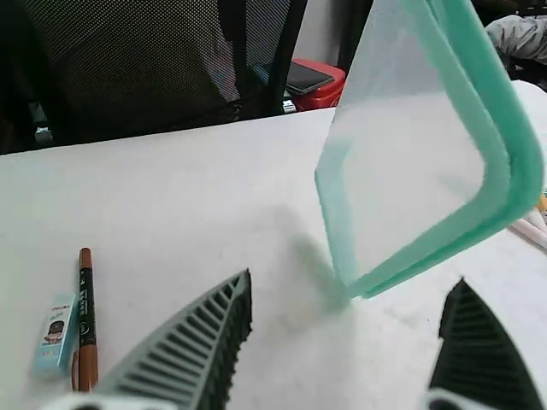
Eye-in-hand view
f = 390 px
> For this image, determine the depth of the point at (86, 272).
It's 0.326 m away.
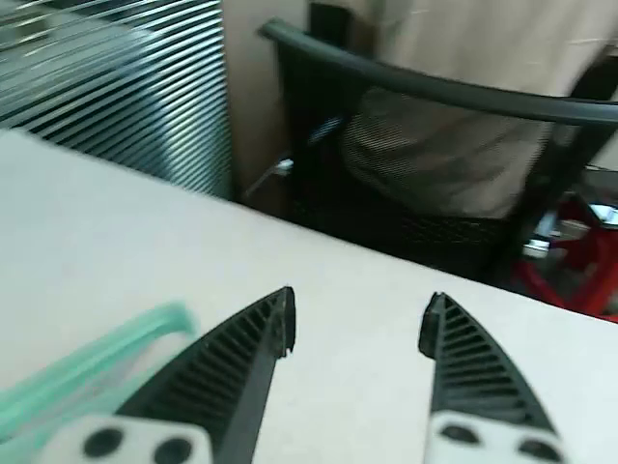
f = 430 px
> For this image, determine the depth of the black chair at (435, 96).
It's 0.507 m away.
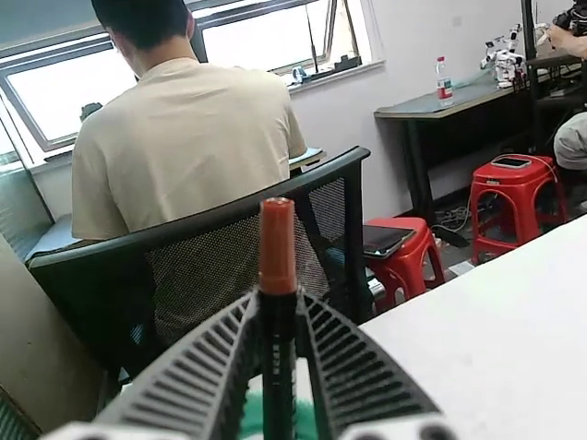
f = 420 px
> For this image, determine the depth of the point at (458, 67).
It's 2.398 m away.
